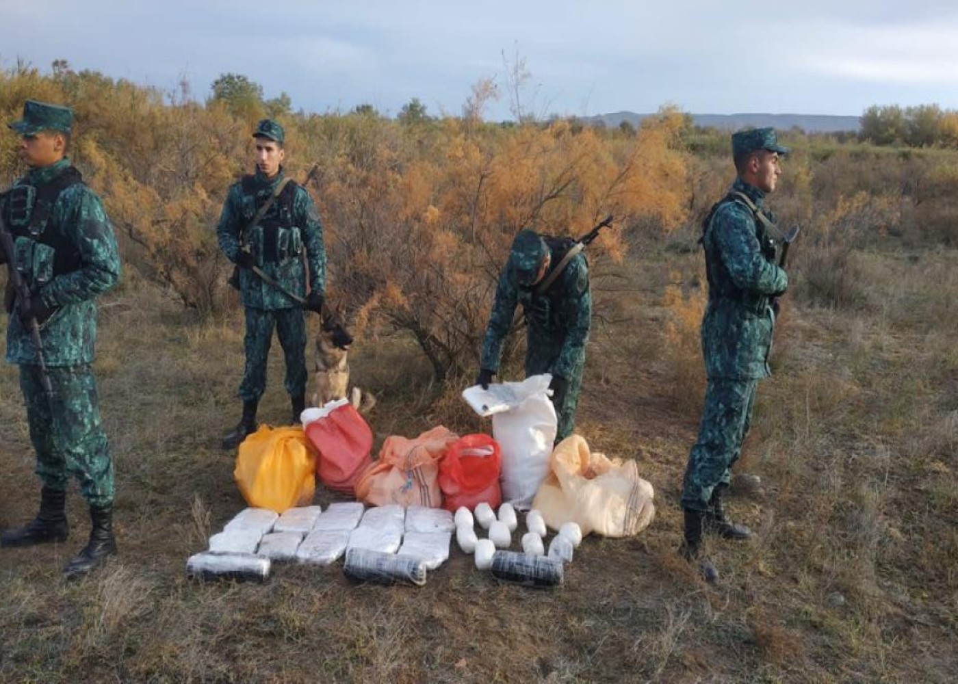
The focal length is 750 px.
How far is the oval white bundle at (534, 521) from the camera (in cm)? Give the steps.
Endpoints: (533, 509), (540, 537)
Physical size ≈ 14.4 cm
Size in pixels = √((540 - 533)² + (537 - 509)²) = 29 px
Distance = focal length × physical size / size in pixels = 750 × 14.4 / 29 = 372.4 cm
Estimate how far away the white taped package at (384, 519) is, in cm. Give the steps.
Endpoints: (362, 516), (404, 520)
Physical size ≈ 21.6 cm
Size in pixels = √((404 - 362)² + (520 - 516)²) = 42 px
Distance = focal length × physical size / size in pixels = 750 × 21.6 / 42 = 385.7 cm
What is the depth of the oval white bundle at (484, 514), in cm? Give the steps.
Endpoints: (477, 504), (491, 524)
Physical size ≈ 12.5 cm
Size in pixels = √((491 - 477)² + (524 - 504)²) = 24 px
Distance = focal length × physical size / size in pixels = 750 × 12.5 / 24 = 390.6 cm
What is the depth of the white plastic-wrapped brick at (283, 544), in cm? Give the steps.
Endpoints: (259, 546), (299, 546)
Physical size ≈ 18.8 cm
Size in pixels = 299 - 259 = 40 px
Distance = focal length × physical size / size in pixels = 750 × 18.8 / 40 = 352.5 cm
